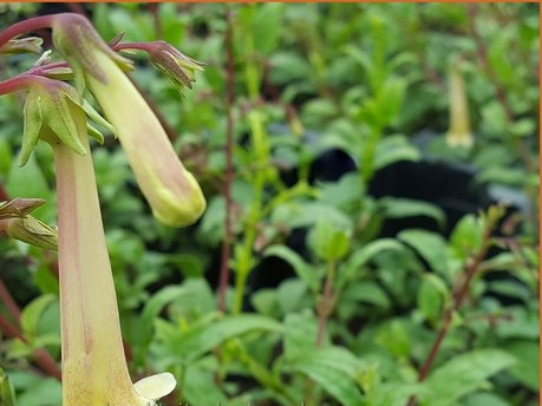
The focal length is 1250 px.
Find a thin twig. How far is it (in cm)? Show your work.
Location: (227, 165)
Endpoints: (224, 309), (232, 10)
Size in the image = sqrt((232 - 224)**2 + (309 - 10)**2) = 299 px
Actual size ~ 8.8 cm
Distance from the camera = focal length * actual size / size in the image = 1250 * 8.8 / 299 = 36.8 cm
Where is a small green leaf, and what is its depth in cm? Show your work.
Location: (462, 377)
Endpoints: (420, 401), (508, 353)
Size in the image = sqrt((508 - 420)**2 + (401 - 353)**2) = 100 px
Actual size ~ 2.5 cm
Distance from the camera = focal length * actual size / size in the image = 1250 * 2.5 / 100 = 31.2 cm
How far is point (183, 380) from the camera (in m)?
0.316
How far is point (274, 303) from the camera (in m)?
0.388
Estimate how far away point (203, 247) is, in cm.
45.0
